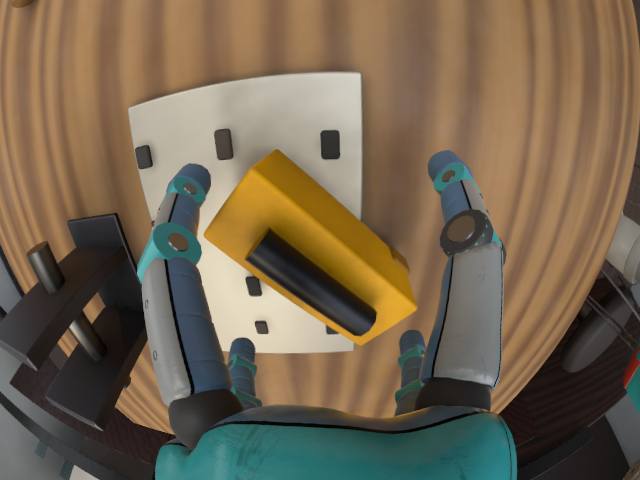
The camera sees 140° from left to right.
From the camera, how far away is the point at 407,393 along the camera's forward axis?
0.321 ft

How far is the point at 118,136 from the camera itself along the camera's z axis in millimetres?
128

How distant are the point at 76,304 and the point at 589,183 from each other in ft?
1.328

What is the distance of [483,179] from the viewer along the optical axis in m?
0.147

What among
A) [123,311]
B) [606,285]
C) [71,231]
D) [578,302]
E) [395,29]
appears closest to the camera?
[395,29]

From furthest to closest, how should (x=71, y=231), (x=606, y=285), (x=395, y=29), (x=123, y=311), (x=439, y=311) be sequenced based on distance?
(x=606, y=285), (x=123, y=311), (x=71, y=231), (x=395, y=29), (x=439, y=311)

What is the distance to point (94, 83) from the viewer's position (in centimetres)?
10.7

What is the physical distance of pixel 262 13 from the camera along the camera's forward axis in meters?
0.101

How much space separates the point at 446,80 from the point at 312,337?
20.6 centimetres

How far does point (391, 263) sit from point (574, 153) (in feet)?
0.617

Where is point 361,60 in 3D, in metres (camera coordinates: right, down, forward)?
(0.022, -0.095, 0.116)

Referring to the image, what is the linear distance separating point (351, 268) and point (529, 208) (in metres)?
0.160

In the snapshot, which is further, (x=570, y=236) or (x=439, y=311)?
(x=570, y=236)

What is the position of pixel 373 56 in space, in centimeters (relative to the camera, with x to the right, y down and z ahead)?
(2.9, -9.8, 11.4)

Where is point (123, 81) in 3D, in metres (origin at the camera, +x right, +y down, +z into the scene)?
(-0.124, -0.100, 0.111)

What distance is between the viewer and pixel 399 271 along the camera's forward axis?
0.445ft

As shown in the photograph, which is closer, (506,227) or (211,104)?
(211,104)

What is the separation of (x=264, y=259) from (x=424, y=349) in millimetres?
105

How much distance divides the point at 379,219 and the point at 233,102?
0.360 ft

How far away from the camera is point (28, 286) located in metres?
0.195

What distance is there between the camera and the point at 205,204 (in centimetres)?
14.7

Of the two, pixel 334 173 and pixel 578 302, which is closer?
pixel 334 173

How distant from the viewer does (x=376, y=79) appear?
121 mm
